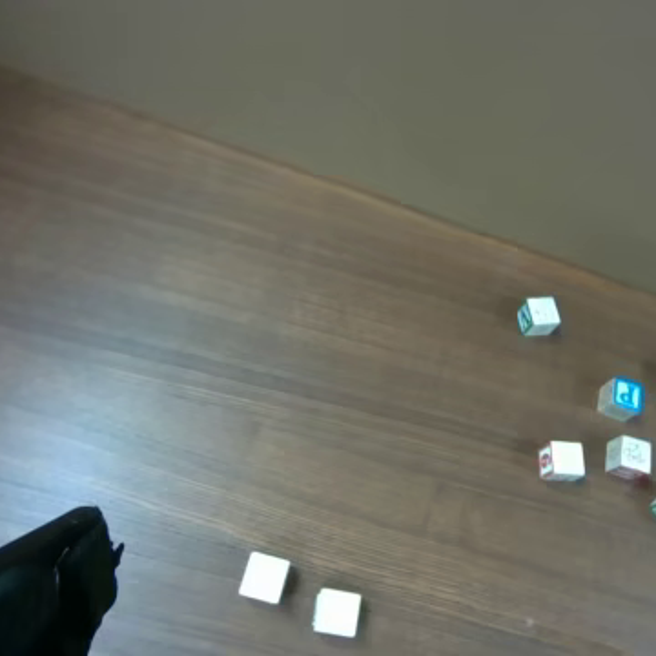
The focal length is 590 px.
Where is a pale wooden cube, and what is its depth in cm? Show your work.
Pixel: (629, 449)
Edges: (605, 457), (651, 457)
Span in the image = 651 - 605 = 46 px
Physical span ≈ 4.0 cm
Distance = focal length × physical span / span in the image = 590 × 4.0 / 46 = 51.3 cm
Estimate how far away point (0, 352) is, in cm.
50.1
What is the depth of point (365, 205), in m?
0.649
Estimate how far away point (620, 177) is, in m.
0.548
